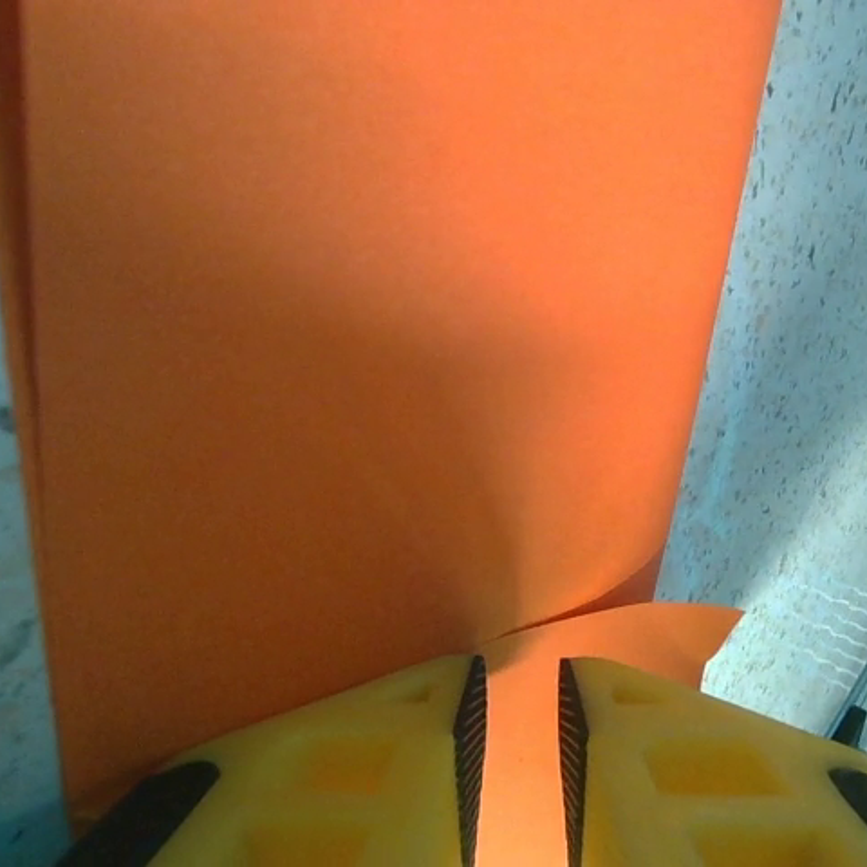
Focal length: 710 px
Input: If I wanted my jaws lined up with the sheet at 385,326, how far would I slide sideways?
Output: 0.5 in left
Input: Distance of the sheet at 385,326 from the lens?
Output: 2.7 in
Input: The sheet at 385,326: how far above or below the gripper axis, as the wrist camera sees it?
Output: 2.0 in up
